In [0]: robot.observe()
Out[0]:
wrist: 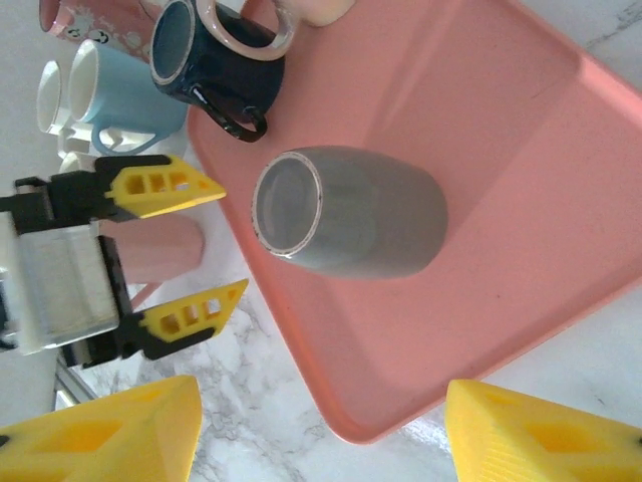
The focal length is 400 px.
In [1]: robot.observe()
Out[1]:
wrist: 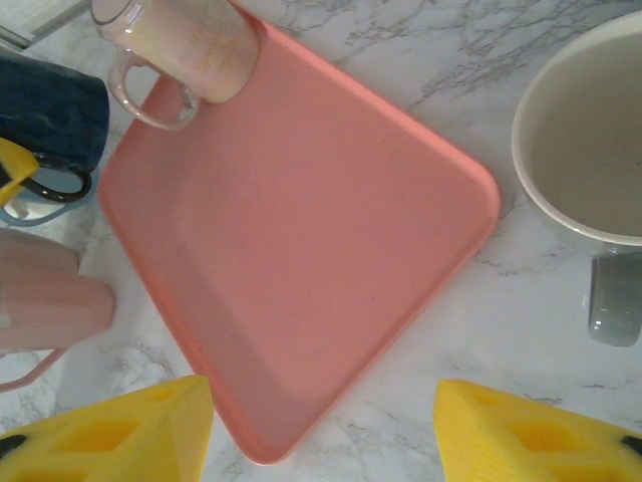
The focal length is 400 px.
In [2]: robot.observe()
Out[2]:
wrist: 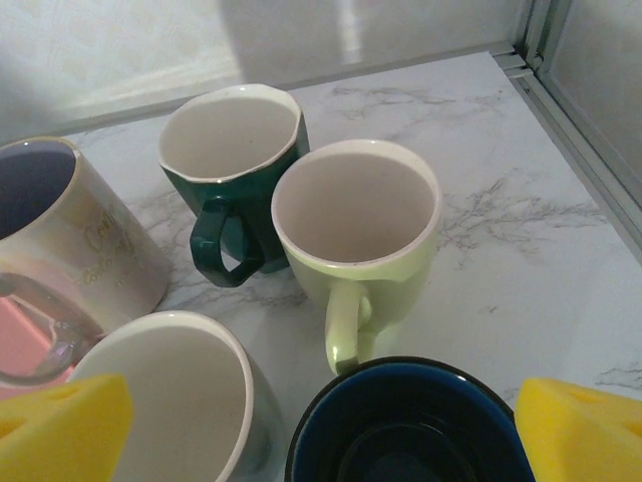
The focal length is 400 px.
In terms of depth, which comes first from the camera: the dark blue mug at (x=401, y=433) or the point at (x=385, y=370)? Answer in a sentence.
The dark blue mug at (x=401, y=433) and the point at (x=385, y=370) differ in depth, and the closer of them is the point at (x=385, y=370).
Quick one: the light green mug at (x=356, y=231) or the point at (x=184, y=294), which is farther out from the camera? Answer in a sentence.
Of the point at (x=184, y=294) and the light green mug at (x=356, y=231), the camera is farther from the point at (x=184, y=294).
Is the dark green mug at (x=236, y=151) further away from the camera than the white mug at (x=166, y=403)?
Yes.
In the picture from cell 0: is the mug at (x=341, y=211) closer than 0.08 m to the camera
No.
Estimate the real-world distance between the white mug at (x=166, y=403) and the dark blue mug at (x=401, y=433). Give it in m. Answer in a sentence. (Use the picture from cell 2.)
From the white mug at (x=166, y=403) to the dark blue mug at (x=401, y=433) it is 0.125 m.
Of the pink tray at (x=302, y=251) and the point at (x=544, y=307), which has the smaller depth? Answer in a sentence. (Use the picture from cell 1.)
The nearer to the camera, of the pink tray at (x=302, y=251) and the point at (x=544, y=307), is the point at (x=544, y=307).
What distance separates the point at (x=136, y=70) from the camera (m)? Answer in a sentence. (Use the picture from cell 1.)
The distance from the camera to the point at (x=136, y=70) is 0.485 m.
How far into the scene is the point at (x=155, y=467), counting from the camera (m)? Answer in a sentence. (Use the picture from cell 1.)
The z-distance from the camera to the point at (x=155, y=467) is 0.065 m.
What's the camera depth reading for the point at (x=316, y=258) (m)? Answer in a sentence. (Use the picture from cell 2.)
In camera coordinates, the point at (x=316, y=258) has a depth of 0.173 m.
